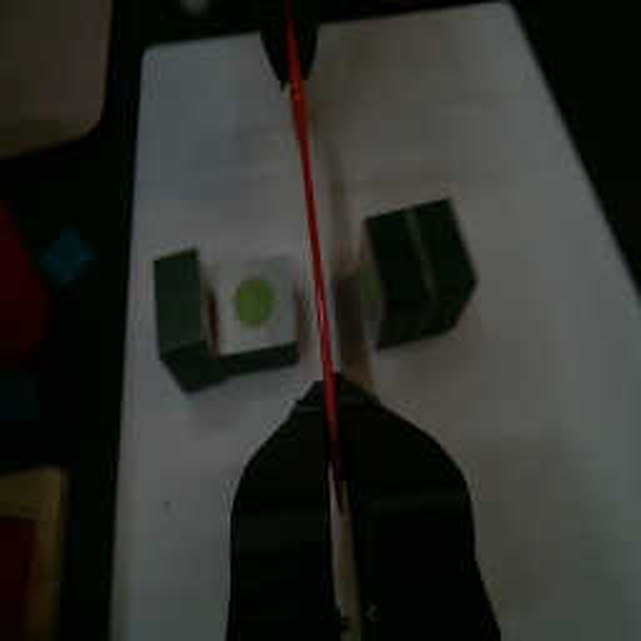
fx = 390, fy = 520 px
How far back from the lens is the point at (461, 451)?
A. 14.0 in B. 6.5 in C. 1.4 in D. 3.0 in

B. 6.5 in

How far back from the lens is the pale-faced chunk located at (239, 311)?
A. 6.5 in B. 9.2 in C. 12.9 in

A. 6.5 in

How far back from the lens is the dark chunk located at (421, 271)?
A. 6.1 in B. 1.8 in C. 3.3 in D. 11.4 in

A. 6.1 in

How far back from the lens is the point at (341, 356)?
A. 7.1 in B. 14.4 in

A. 7.1 in

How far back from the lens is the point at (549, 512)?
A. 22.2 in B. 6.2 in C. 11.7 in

B. 6.2 in

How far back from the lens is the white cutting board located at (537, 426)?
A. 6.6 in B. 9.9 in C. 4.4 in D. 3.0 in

A. 6.6 in

